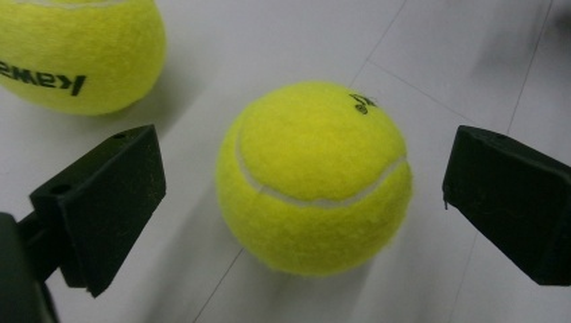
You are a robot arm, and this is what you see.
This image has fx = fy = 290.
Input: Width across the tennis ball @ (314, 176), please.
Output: Close to 5.7 cm.
